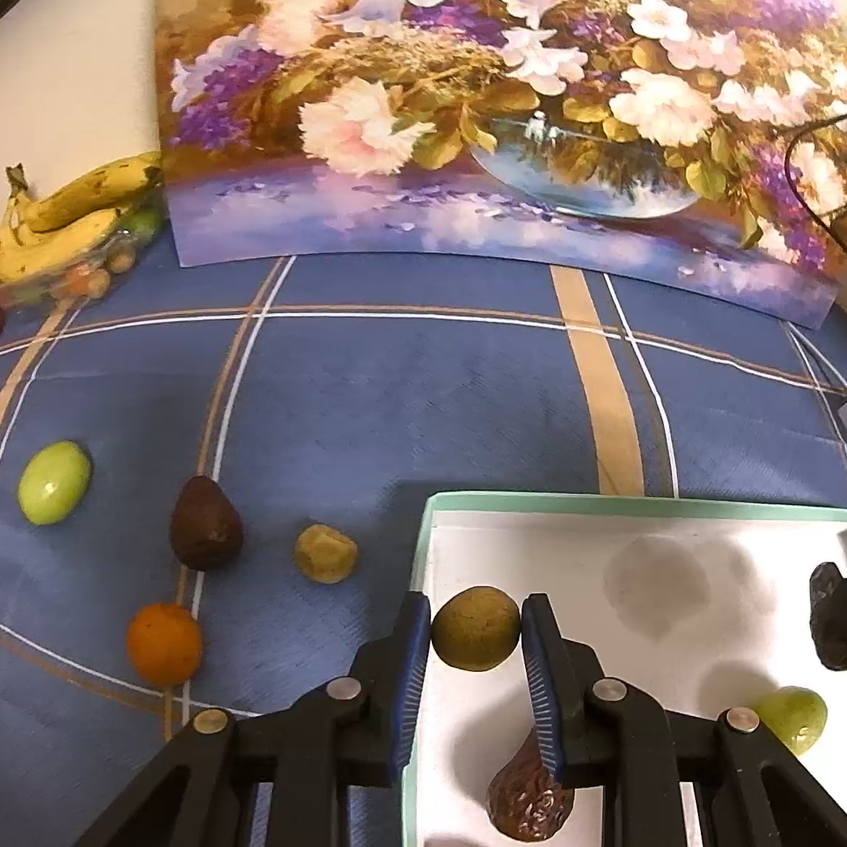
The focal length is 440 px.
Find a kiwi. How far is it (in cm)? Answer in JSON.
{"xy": [477, 626], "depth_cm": 11.1}
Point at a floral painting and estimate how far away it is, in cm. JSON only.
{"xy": [593, 123], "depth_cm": 21.0}
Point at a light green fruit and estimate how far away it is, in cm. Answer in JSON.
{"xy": [794, 714], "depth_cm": 14.0}
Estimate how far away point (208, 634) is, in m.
0.16
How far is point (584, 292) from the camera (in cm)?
28.6
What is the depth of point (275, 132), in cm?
20.1
